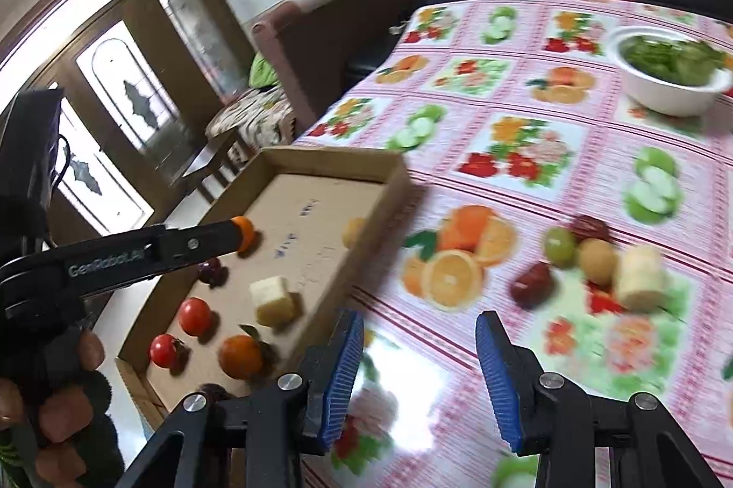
- In this frame rotated by 180 degrees, is the brown round fruit @ (239,357) to the left or right of the orange @ (451,281)?
[1] left
[2] right
- [2]
- To bring the orange @ (451,281) horizontally closer to the brown round fruit @ (239,357), is moving it rightward in the image the wrong way?
[1] no
[2] yes
- [2]
- In OpenGL-style texture coordinates with v = 0 at the bottom of the image, which has the smaller v, the orange @ (451,281) or the brown round fruit @ (239,357)?
[1] the orange
[2] the brown round fruit
- [2]
